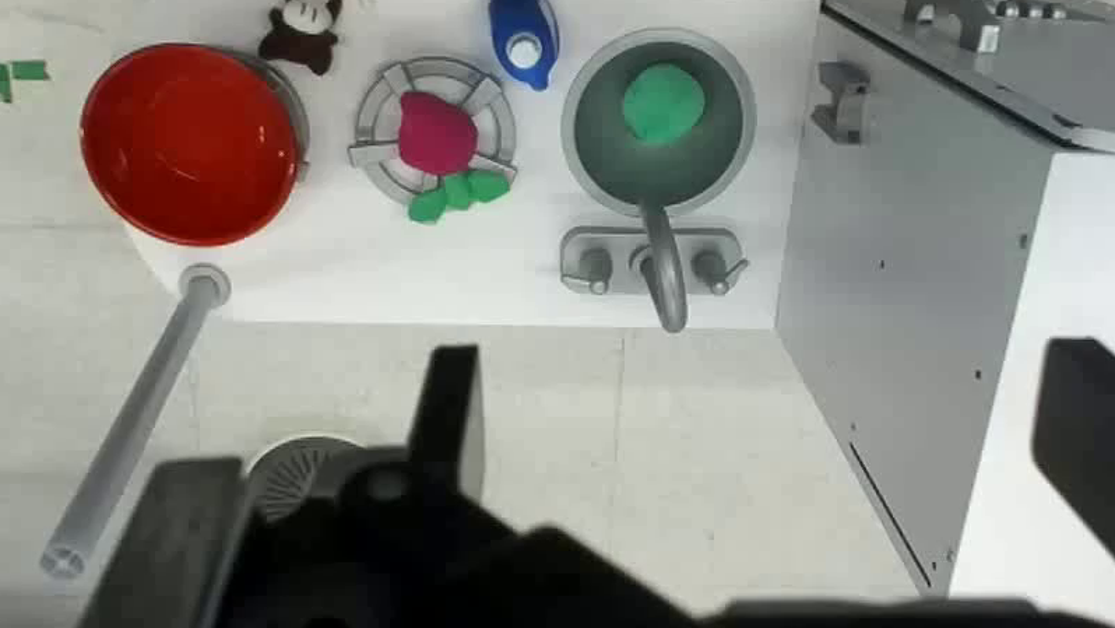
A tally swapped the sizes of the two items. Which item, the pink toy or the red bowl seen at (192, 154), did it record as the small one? The red bowl.
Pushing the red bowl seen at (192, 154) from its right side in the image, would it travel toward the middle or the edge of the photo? The edge.
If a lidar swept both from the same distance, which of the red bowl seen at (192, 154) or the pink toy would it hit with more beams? The red bowl.
